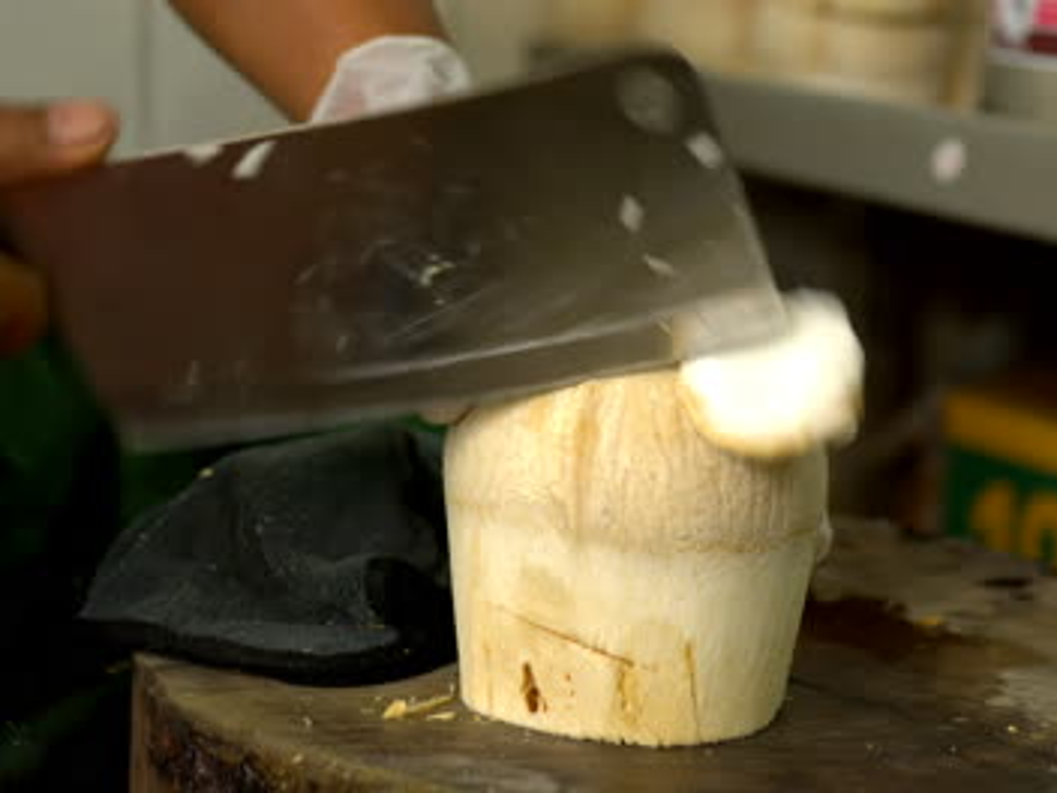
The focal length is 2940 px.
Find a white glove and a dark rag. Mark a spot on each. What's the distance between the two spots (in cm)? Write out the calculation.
White glove: pixel (391, 76), depth ≈ 104.8 cm
Dark rag: pixel (292, 563), depth ≈ 103.9 cm
Offset across the image ≈ 17.7 cm
Depth offset = 104.8 - 103.9 = 0.9 cm
Straight-line distance = √(offset across the image² + depth offset²) = √(17.7² + 0.9²) = 17.7 cm
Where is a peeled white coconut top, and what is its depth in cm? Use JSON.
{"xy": [782, 385], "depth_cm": 94.3}
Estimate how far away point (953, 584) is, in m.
1.138
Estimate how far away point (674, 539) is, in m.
0.958
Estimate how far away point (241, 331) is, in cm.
100.1
